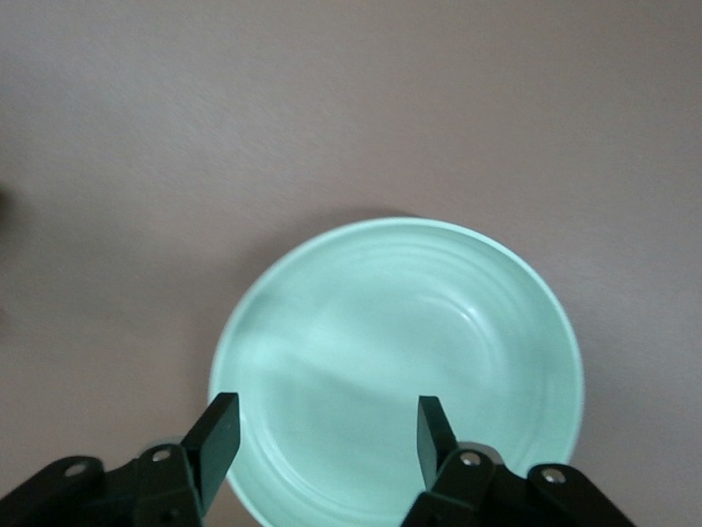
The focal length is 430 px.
Prompt: Is the spot at (331,390) more than 110 mm from where the picture was taken?
Response: Yep.

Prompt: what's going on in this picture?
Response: a round mint green plate sits on a plain greyish surface, with two black gripper fingers reaching in from the bottom.

Prompt: Find the distance between the pale green plate at (440,320) and the camera.
Response: 246 mm.

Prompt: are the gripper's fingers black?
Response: yes, both of them are black.

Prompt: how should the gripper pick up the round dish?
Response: pinch it by the rim with one finger on each side of the edge, and keep it level while lifting.

